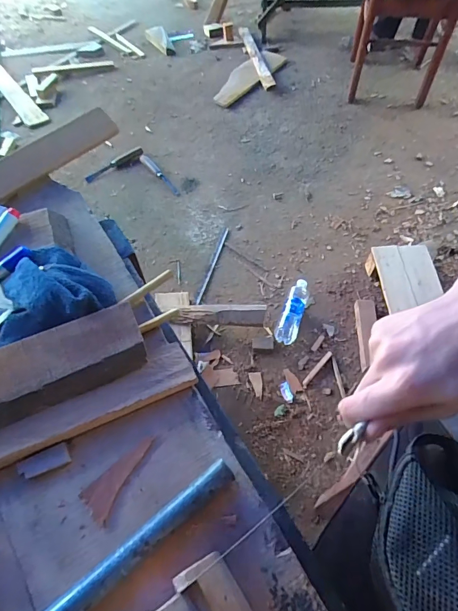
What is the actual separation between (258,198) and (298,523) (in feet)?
3.488

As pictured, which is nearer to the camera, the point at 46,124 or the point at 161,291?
the point at 161,291

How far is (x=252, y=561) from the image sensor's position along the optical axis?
304mm

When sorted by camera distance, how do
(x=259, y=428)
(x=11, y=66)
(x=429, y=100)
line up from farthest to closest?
1. (x=11, y=66)
2. (x=429, y=100)
3. (x=259, y=428)

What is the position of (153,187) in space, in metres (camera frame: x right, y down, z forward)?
(-0.291, -0.454, 1.486)

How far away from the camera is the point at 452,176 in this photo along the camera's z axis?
1.464 meters

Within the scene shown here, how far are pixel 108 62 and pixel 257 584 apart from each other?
7.726 feet

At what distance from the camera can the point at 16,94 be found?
1.875 meters

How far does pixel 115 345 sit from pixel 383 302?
39.42 inches

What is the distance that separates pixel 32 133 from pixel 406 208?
1.636 m

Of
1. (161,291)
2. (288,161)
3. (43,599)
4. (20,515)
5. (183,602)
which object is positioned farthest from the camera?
(288,161)

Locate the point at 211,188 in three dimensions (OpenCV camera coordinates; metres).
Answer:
(-0.066, -0.450, 1.486)

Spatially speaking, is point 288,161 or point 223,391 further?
point 288,161

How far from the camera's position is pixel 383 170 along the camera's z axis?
149.3cm

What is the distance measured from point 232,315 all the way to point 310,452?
1.360 ft

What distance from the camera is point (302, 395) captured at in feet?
3.485

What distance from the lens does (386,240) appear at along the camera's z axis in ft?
4.314

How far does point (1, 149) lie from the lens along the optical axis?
168.2cm

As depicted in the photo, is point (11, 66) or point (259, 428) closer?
point (259, 428)

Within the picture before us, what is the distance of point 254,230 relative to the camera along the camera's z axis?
4.462ft

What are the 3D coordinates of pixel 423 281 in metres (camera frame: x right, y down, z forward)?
(0.572, -0.070, 1.139)

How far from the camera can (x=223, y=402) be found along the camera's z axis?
3.459ft

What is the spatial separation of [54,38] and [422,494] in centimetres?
273.3
